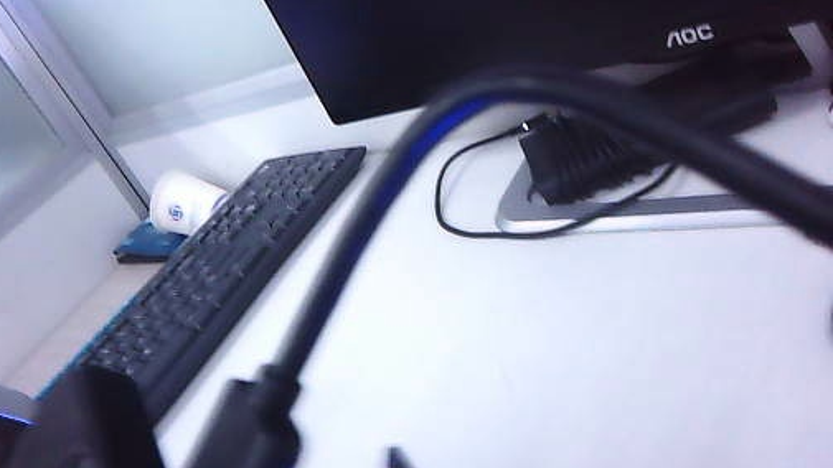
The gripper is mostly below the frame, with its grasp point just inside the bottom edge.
Please find the distance between the hard drive @ (x=586, y=149) and the gripper's fingertips. Answer in millimetres.
about 438 millimetres
